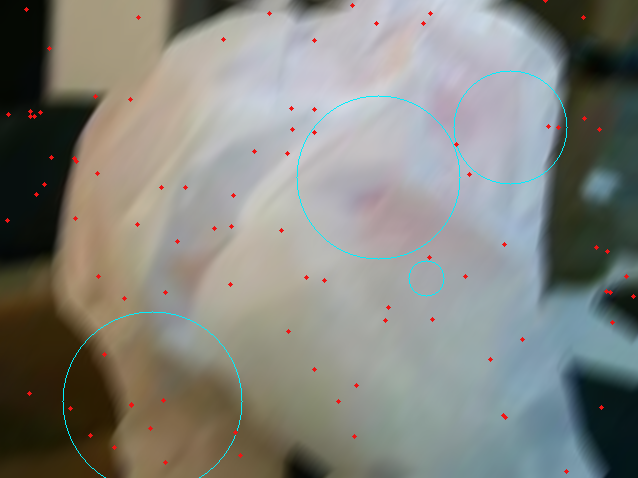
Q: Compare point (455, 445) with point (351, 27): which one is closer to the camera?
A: point (455, 445)
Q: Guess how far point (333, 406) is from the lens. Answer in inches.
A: 2.8 inches
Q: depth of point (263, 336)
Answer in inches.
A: 2.9 inches
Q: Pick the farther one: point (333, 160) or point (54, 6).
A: point (54, 6)
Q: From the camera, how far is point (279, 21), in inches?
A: 3.6 inches
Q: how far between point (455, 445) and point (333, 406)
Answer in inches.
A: 0.5 inches
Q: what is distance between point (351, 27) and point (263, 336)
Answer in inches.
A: 1.8 inches
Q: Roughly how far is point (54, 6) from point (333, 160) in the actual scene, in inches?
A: 34.8 inches
